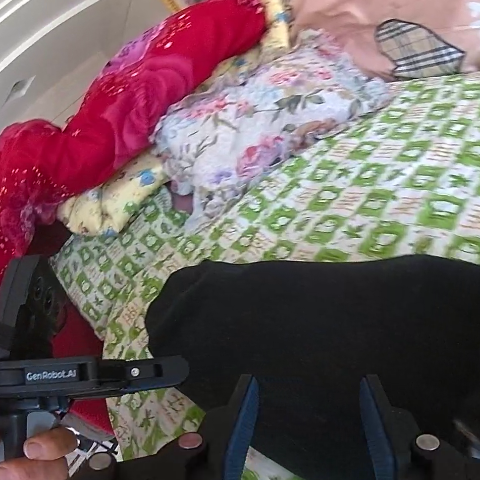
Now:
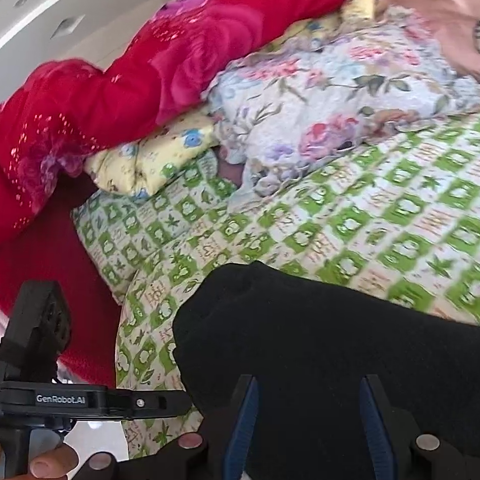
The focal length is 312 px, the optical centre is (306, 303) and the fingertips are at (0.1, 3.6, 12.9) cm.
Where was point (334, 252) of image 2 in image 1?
[270, 244]
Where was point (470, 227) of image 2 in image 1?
[377, 197]
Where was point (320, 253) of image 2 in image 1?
[259, 247]
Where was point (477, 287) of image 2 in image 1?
[384, 238]
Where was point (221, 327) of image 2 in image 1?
[180, 309]
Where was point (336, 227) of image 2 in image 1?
[271, 225]
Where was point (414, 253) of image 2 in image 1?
[332, 228]
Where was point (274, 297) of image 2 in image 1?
[221, 279]
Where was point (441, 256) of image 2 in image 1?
[354, 224]
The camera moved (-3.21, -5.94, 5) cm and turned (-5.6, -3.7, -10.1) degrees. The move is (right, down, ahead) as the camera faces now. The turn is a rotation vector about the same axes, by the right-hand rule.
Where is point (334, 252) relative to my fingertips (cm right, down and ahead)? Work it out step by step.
Same point in image 1: (270, 244)
Lens distortion: small
With the camera's turn undone = (270, 244) rotated by (5.6, 3.7, 10.1) degrees = (303, 208)
Shift in y = 208 - 252 = -44 px
Pixels from centre = 208 - 303 = -95 px
Depth = (focal length * move down - pixels from centre * move ahead) / shift = (312 * (-5.94) - (-95) * 5) / (-44) = (-1853.28 - (-475)) / (-44) = -1378.28 / (-44) = 31.3 cm
Right of the camera ~ 2.8 cm
Down from the camera ~ -5.3 cm
Offset = (right, down, depth) - fingertips = (2.8, -5.3, 31.3) - (0.1, 3.6, 12.9) = (2.7, -8.9, 18.4) cm
Would the fingertips close on that exact spot? no
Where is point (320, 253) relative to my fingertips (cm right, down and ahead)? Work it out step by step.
Same point in image 1: (259, 247)
Lens distortion: small
With the camera's turn undone = (259, 247) rotated by (5.6, 3.7, 10.1) degrees = (292, 210)
Shift in y = 210 - 253 = -43 px
Pixels from centre = 210 - 303 = -93 px
Depth = (focal length * move down - pixels from centre * move ahead) / shift = (312 * (-5.94) - (-93) * 5) / (-43) = (-1853.28 - (-465)) / (-43) = -1388.28 / (-43) = 32.3 cm
Right of the camera ~ 1.4 cm
Down from the camera ~ -5.3 cm
Offset = (right, down, depth) - fingertips = (1.4, -5.3, 32.3) - (0.1, 3.6, 12.9) = (1.3, -8.9, 19.4) cm
Would the fingertips close on that exact spot? no
